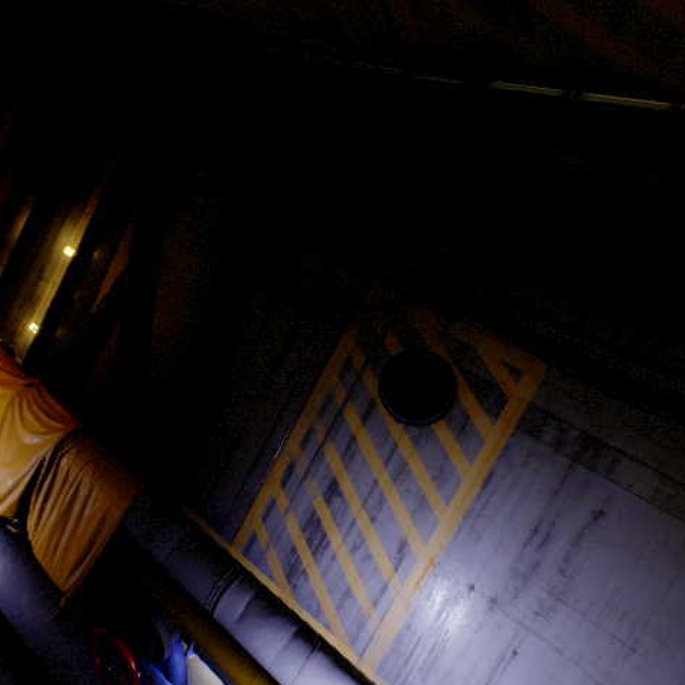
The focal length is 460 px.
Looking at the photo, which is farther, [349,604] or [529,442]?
[349,604]

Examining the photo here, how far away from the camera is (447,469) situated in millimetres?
4919

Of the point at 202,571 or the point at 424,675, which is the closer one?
the point at 202,571

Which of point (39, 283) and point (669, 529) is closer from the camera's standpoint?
point (669, 529)

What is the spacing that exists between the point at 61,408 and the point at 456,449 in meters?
4.65

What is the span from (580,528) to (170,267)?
228 inches

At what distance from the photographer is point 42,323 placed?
22.4ft

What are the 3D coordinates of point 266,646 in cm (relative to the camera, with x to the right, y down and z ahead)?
(-68, 267, 407)

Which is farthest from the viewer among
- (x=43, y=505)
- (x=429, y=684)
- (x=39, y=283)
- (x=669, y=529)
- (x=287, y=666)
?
(x=39, y=283)

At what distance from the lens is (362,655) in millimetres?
4986

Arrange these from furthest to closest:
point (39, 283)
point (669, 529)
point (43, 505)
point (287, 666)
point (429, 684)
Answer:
1. point (39, 283)
2. point (43, 505)
3. point (429, 684)
4. point (669, 529)
5. point (287, 666)

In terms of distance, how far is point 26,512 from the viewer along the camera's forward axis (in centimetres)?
551

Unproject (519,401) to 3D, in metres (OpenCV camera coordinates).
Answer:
(1.76, 0.59, 4.77)

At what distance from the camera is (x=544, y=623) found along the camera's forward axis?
4488 millimetres

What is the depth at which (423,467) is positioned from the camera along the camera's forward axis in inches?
197

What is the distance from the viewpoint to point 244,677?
167 inches

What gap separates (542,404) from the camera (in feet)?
15.4

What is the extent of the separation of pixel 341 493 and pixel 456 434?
1.46m

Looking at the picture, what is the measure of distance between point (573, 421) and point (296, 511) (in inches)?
123

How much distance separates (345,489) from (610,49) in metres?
4.45

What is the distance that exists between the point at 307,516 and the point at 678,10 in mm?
5148

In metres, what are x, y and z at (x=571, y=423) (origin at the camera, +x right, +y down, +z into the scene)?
(2.18, 0.77, 4.60)

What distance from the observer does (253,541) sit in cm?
555
